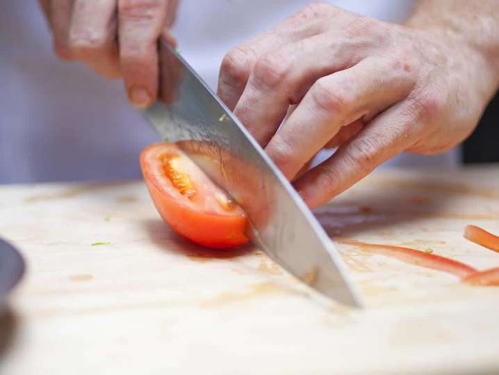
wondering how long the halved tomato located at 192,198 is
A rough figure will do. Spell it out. seven centimetres
